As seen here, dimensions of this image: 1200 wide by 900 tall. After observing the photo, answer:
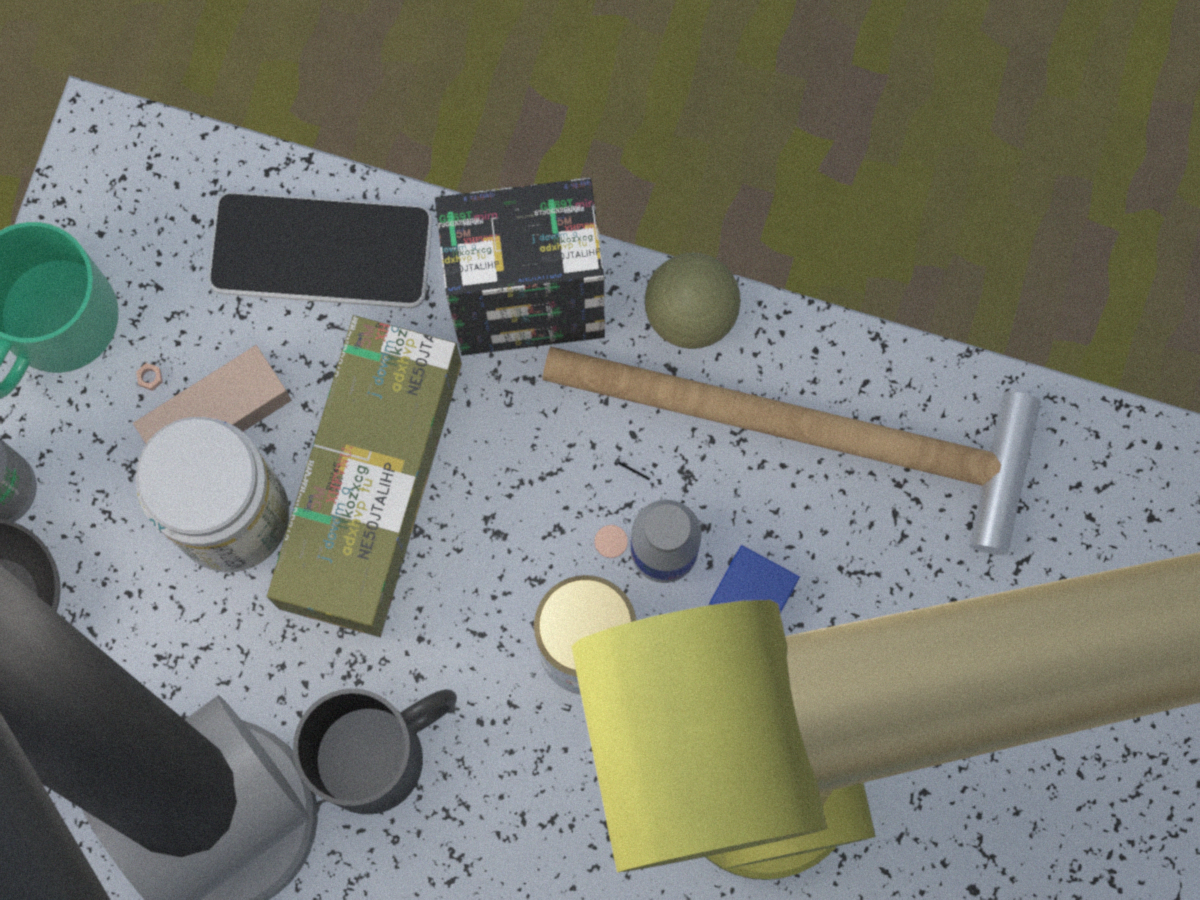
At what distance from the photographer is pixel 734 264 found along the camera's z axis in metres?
2.50

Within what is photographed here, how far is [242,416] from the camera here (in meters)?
1.69

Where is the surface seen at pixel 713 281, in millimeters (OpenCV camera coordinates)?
(77, -115, 1672)

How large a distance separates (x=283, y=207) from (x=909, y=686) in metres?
0.79

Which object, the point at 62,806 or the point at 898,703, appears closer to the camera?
the point at 898,703

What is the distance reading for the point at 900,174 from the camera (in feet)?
8.24

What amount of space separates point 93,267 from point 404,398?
22.8 cm

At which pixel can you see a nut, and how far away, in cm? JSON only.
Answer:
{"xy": [146, 369], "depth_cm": 172.0}

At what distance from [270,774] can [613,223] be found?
3.618 feet

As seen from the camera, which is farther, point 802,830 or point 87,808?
point 87,808

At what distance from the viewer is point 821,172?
2514mm

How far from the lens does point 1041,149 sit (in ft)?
8.26

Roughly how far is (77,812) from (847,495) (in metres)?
0.57

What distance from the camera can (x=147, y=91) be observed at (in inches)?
99.77

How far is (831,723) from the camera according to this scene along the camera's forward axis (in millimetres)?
1072

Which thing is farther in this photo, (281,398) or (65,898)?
(281,398)

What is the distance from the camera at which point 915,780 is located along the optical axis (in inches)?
65.69

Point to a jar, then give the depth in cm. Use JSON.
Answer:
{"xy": [212, 494], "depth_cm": 155.5}

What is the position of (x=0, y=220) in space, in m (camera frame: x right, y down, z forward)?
(-0.612, -0.234, 2.508)
